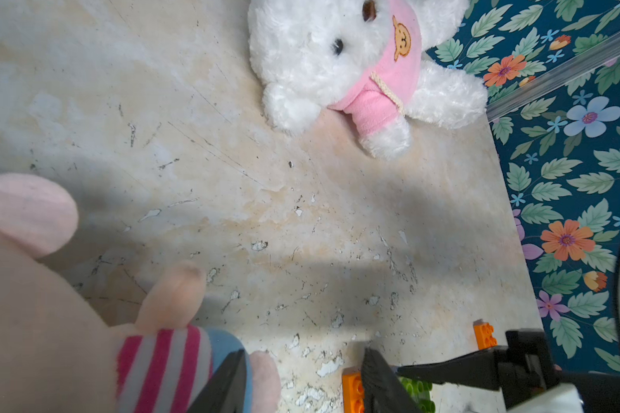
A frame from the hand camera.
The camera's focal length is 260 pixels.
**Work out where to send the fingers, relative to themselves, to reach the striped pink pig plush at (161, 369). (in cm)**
The fingertips need to go 5.9 centimetres left, 1.0 centimetres down and 0.5 centimetres forward.

